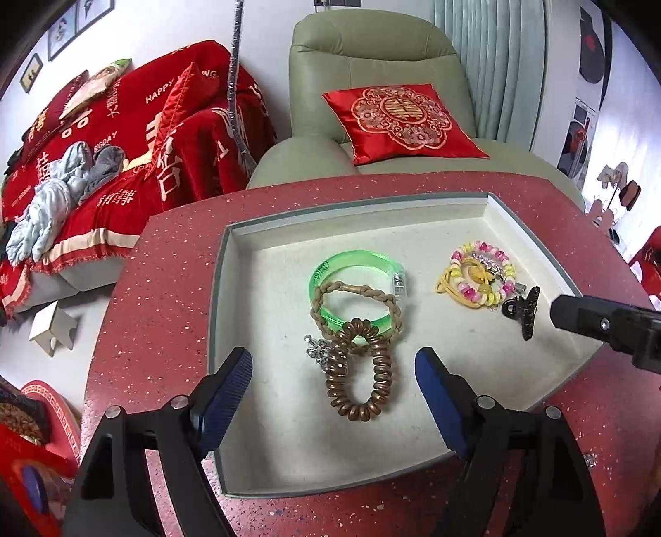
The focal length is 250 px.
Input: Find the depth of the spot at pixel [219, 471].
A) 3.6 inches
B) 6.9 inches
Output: A
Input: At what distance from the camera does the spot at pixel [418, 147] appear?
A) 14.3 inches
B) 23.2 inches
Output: B
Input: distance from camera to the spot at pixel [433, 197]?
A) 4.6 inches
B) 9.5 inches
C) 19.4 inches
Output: B
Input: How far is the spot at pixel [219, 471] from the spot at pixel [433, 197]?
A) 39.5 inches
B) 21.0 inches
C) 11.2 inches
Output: C
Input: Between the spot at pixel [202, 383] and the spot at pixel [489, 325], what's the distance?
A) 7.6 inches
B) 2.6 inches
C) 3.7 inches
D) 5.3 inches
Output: A
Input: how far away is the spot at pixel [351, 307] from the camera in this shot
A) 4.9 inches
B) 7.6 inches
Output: B
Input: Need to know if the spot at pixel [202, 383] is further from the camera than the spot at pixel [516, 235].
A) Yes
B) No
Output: B
